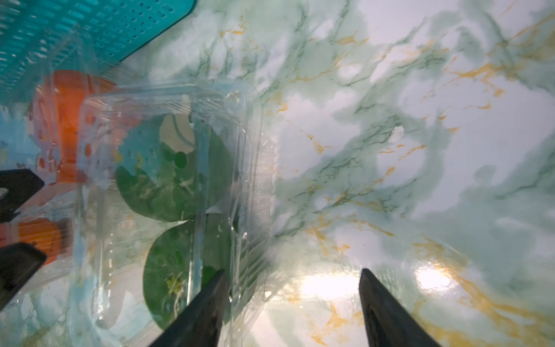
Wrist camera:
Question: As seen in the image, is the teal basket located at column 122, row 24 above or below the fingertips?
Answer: Above.

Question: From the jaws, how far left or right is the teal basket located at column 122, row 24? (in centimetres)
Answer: 15.8 cm left.

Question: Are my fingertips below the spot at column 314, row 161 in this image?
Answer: Yes.

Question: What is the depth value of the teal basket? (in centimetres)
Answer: About 18.2 cm.

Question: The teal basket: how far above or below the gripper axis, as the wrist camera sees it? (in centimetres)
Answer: 12.0 cm up.

